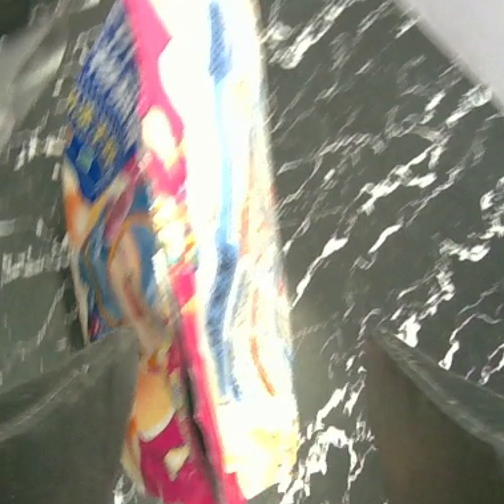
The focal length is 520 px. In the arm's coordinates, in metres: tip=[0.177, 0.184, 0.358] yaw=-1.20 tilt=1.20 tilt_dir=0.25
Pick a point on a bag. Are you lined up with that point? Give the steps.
Bag: pixel (166, 165)
Where the gripper would land if it went straight down: (200, 368)
Gap right in the picture ≈ -0.019 m
Gap up in the picture ≈ 0.083 m
Picture right, in the arm's axes = (cos(yaw), sin(yaw)) = (cos(-1.20), sin(-1.20)) = (0.362, -0.932)
Picture up, in the arm's axes = (-sin(yaw), cos(yaw)) = (0.932, 0.362)
Move = gap right * picture right + gap up * picture up = -0.019 * (0.362, -0.932) + 0.083 * (0.932, 0.362) = (0.070, 0.048) m
Target = tip + move = (0.177, 0.184) + (0.070, 0.048) = (0.247, 0.232) m
Length of the move = sqrt(0.070^2 + 0.048^2) = 0.085 m
Lined up (within 0.02 m)? 0.085 >= 0.02, so no
